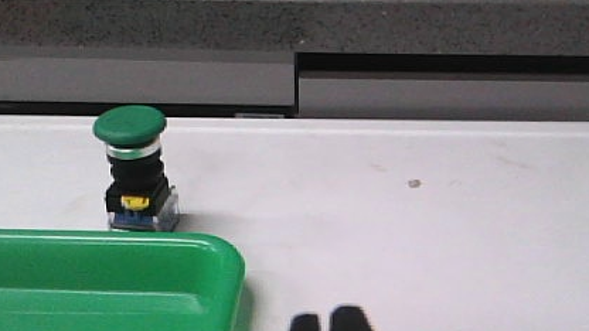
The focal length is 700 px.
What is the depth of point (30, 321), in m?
0.353
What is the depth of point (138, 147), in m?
0.371
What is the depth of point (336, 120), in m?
0.544
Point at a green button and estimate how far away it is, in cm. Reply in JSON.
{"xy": [132, 125], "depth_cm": 37.5}
